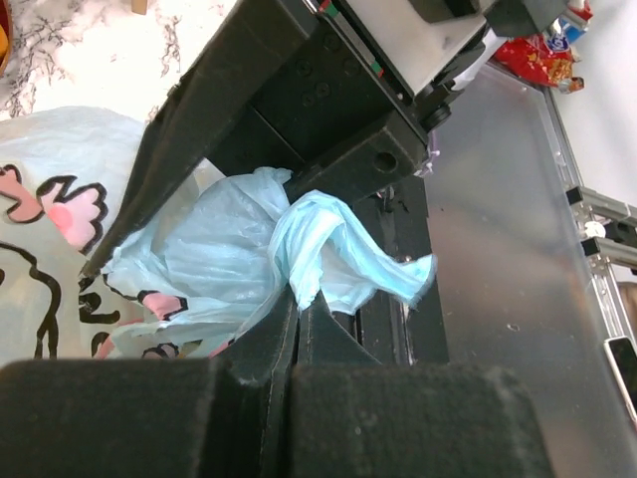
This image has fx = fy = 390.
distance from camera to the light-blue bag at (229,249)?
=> roughly 0.156 metres
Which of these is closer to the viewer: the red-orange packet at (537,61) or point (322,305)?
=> point (322,305)
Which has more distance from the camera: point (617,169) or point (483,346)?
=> point (617,169)
